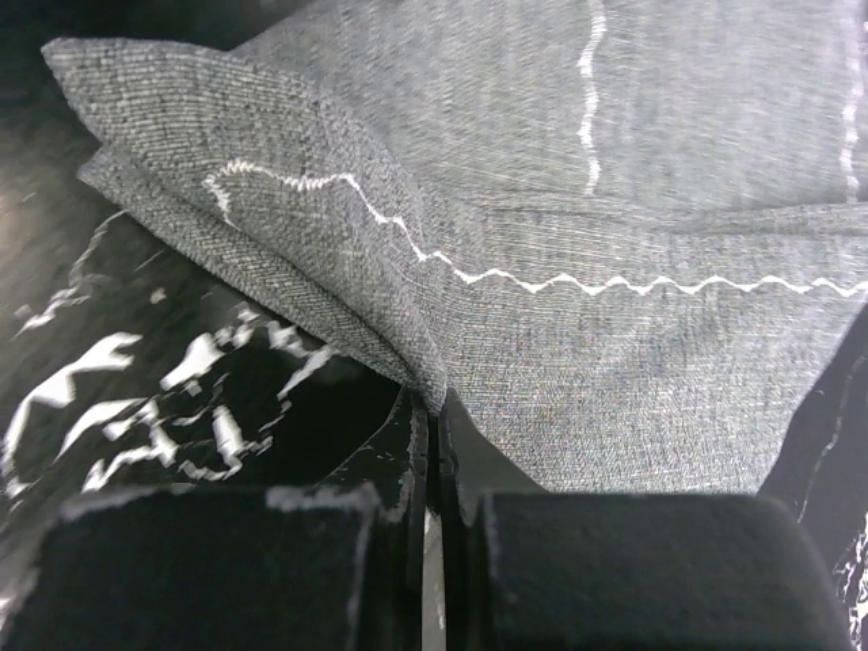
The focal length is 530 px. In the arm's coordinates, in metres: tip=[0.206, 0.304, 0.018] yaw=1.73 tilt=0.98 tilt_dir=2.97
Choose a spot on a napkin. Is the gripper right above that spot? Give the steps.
Napkin: at (638, 178)
Going straight down, the gripper lands at: (423, 398)
Error right in the picture ≈ 0.080 m
Error up in the picture ≈ 0.074 m
Picture right, in the arm's axes = (cos(yaw), sin(yaw)) = (cos(1.73), sin(1.73)) = (-0.159, 0.987)
Picture up, in the arm's axes = (-sin(yaw), cos(yaw)) = (-0.987, -0.159)
Move = error right · picture right + error up · picture up = 0.080 · (-0.159, 0.987) + 0.074 · (-0.987, -0.159) = (-0.086, 0.067) m
Goal = tip + move = (0.206, 0.304) + (-0.086, 0.067) = (0.120, 0.371) m
Length of the move = √((-0.086)² + 0.067²) = 0.109 m
Lined up (within 0.02 m)? 0.109 ≥ 0.02, so no
